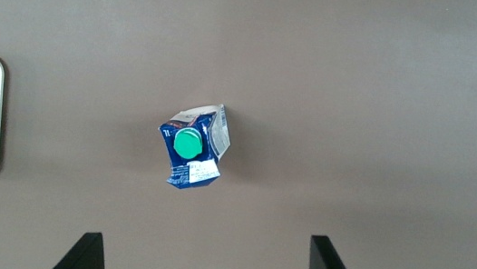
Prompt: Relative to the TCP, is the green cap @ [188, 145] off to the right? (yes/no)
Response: no

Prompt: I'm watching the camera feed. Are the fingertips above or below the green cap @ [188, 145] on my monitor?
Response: In the picture, the fingertips are below the green cap @ [188, 145].

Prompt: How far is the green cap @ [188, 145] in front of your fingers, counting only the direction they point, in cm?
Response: The green cap @ [188, 145]: 24.8 centimetres.

